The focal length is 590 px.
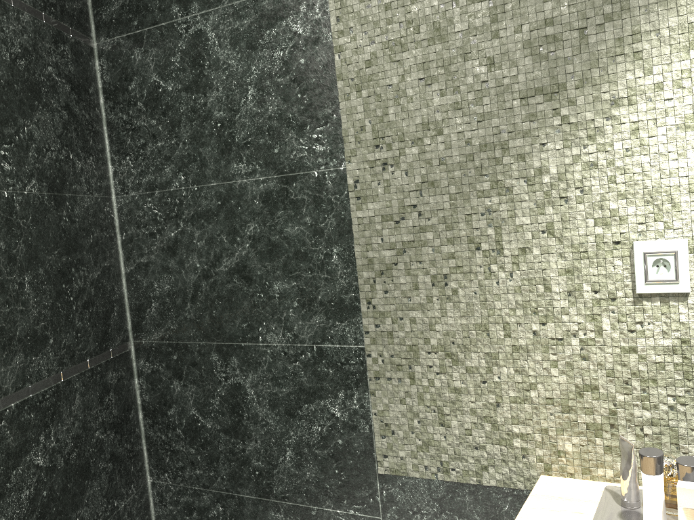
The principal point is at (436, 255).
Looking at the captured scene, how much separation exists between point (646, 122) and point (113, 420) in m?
1.99

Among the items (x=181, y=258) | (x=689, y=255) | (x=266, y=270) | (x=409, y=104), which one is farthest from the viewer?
(x=181, y=258)

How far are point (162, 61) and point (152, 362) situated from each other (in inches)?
43.1

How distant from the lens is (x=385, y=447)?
1.82 m

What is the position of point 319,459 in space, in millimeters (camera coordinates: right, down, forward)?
(-381, 668, 1939)

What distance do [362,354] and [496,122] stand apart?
0.81 meters

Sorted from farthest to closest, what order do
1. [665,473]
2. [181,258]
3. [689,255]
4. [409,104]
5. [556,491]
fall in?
[665,473], [181,258], [409,104], [556,491], [689,255]

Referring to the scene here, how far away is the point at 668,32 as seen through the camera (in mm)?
1379

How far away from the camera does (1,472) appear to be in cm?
153

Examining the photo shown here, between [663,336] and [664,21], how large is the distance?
749 millimetres

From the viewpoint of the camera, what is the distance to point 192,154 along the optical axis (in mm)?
2033

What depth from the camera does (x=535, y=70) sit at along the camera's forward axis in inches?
59.7

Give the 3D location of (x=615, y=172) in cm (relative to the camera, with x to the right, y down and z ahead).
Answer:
(44, -21, 146)

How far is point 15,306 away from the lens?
164 cm

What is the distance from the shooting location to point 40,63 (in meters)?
1.84

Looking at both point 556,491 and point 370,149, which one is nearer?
point 556,491

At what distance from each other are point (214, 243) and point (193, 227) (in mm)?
107

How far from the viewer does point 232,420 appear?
2.08 meters

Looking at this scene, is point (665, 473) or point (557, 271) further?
point (665, 473)

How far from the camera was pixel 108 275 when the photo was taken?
2139 mm

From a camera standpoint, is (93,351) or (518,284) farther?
(93,351)

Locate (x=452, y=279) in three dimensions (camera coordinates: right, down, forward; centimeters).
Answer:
(5, 7, 167)

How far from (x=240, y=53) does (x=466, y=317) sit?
44.0 inches
